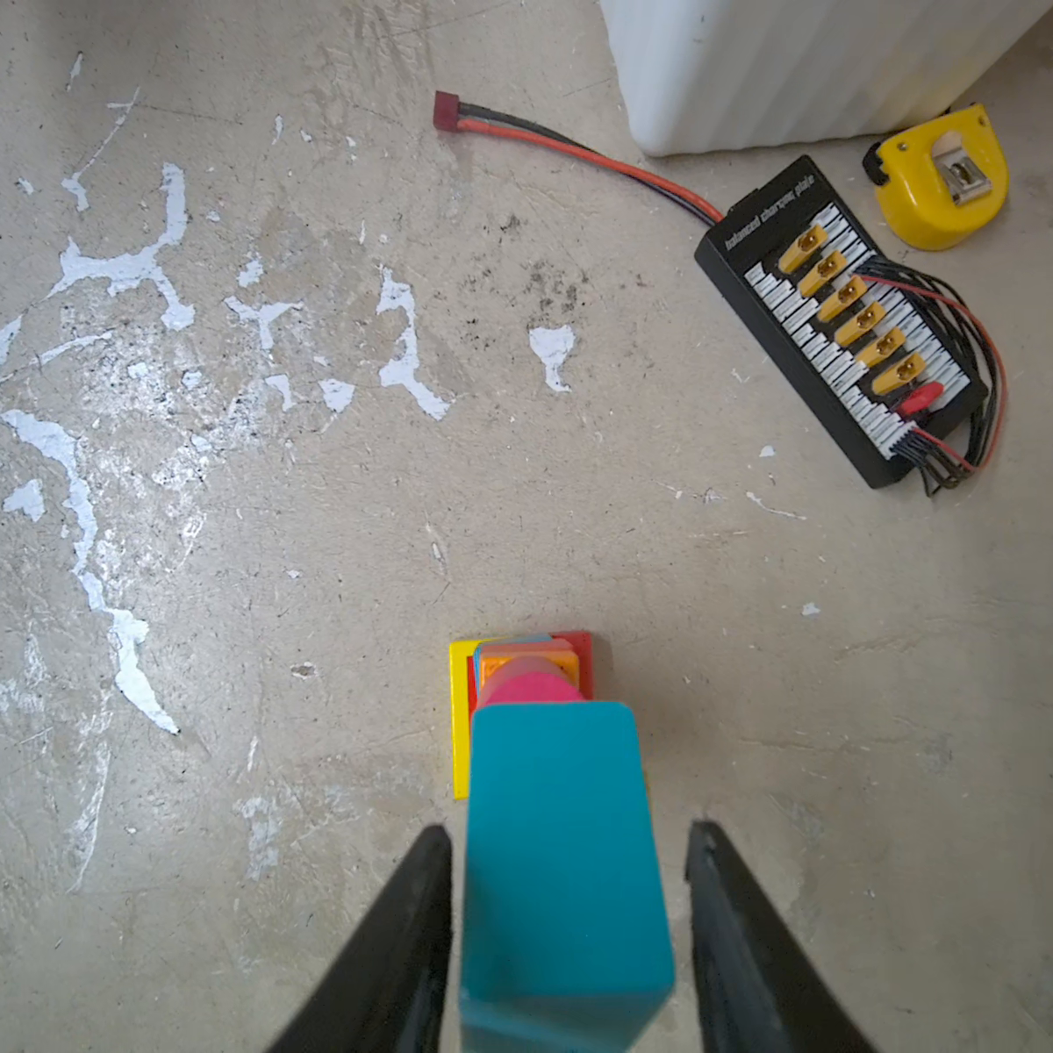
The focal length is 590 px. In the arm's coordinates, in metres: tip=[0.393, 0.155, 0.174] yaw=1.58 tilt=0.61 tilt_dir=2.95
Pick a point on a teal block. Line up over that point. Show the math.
Teal block: at (559, 868)
Spot straight below the gripper: (559, 859)
Offset right in the picture: about -0.001 m
Offset up in the picture: about 0.001 m
Picture right, in the arm's axes = (cos(yaw), sin(yaw)) = (cos(1.58), sin(1.58)) = (-0.009, 1.000)
Picture up, in the arm's axes = (-sin(yaw), cos(yaw)) = (-1.000, -0.009)
Move = offset right * picture right + offset up * picture up = -0.001 * (-0.009, 1.000) + 0.001 * (-1.000, -0.009) = (-0.001, -0.001) m
Target = tip + move = (0.393, 0.155) + (-0.001, -0.001) = (0.392, 0.154) m
Distance to move = sqrt((-0.001)^2 + (-0.001)^2) = 0.001 m
Lined up already (within 0.02 m)? 0.001 < 0.02, so yes
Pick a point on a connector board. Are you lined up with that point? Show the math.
Connector board: at (844, 318)
Spot straight below the gripper: (559, 859)
Offset right in the picture: about 0.156 m
Offset up in the picture: about 0.162 m
Picture right, in the arm's axes = (cos(yaw), sin(yaw)) = (cos(1.58), sin(1.58)) = (-0.009, 1.000)
Picture up, in the arm's axes = (-sin(yaw), cos(yaw)) = (-1.000, -0.009)
Move = offset right * picture right + offset up * picture up = 0.156 * (-0.009, 1.000) + 0.162 * (-1.000, -0.009) = (-0.163, 0.155) m
Target = tip + move = (0.393, 0.155) + (-0.163, 0.155) = (0.230, 0.310) m
Distance to move = sqrt((-0.163)^2 + 0.155^2) = 0.225 m
Lined up (within 0.02 m)? 0.225 >= 0.02, so no
